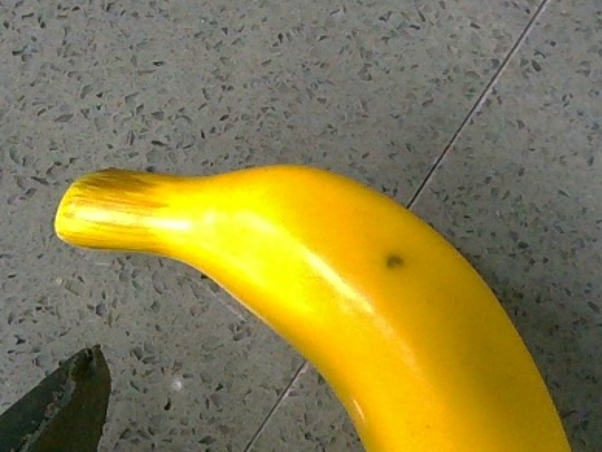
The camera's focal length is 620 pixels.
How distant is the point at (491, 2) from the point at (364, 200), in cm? 8.7
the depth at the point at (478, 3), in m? 0.172
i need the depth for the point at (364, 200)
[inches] 4.8
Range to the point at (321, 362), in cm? 11.8
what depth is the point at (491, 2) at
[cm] 17.3
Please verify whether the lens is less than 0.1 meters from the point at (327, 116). No.
